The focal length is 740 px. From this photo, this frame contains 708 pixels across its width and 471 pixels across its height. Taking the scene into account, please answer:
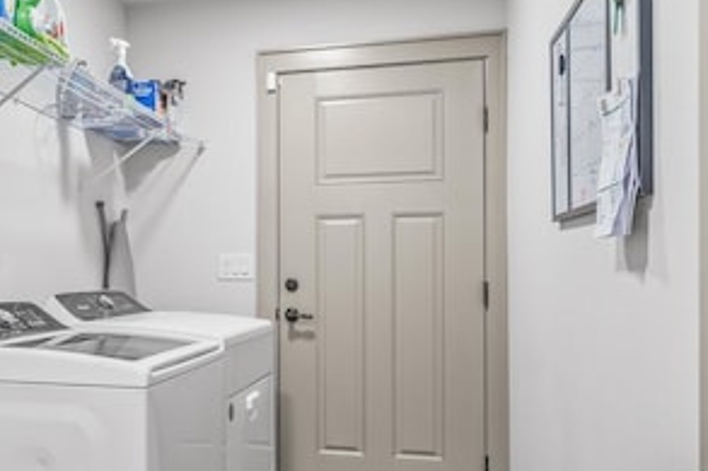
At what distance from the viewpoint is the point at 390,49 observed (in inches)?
132

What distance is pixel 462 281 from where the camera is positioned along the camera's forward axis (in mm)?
3294

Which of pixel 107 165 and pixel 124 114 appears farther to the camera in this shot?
pixel 107 165

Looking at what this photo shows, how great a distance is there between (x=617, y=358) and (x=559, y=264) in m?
0.63

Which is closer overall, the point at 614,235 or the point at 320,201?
the point at 614,235

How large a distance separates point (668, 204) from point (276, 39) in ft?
7.90

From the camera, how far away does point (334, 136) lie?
132 inches

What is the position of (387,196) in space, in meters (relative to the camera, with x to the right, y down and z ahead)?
(0.13, -0.16, 3.34)

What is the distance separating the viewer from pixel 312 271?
3344 mm

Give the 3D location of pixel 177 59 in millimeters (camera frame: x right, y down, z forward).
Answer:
(-834, -826, 3420)

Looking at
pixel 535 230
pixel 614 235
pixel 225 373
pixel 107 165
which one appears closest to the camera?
pixel 614 235

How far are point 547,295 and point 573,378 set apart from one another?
16.8 inches

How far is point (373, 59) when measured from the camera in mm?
3353

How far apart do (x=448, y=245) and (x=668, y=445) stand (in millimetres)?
2071

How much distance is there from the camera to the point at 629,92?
141 cm

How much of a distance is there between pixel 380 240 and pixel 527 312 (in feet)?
2.59

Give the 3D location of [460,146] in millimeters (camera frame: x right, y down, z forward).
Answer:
(425, -375, 3322)

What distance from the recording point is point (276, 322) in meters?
3.34

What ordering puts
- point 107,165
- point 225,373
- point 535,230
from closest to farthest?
point 225,373 < point 535,230 < point 107,165

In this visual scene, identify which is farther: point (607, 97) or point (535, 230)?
point (535, 230)

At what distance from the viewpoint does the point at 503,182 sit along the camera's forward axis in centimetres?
329

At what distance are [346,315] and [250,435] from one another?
38.9 inches

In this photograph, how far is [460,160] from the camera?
332 centimetres
